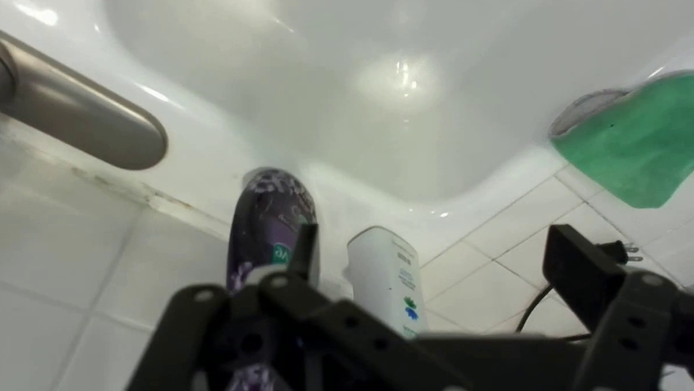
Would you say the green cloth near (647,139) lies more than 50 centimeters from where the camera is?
No.

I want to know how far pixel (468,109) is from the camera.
Around 34.8 centimeters.

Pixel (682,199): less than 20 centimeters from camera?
No.

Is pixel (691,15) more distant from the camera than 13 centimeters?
Yes.

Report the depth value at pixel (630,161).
Around 35.6 centimeters.

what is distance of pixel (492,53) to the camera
Around 31.6 centimeters.

